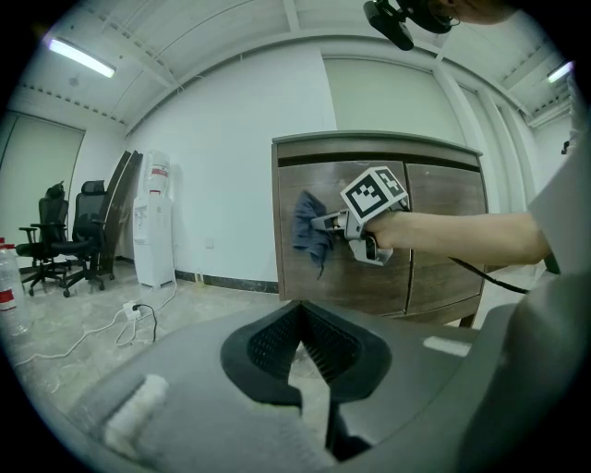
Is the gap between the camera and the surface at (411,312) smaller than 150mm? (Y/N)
N
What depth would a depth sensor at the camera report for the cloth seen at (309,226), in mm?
327mm
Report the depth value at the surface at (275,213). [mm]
377mm
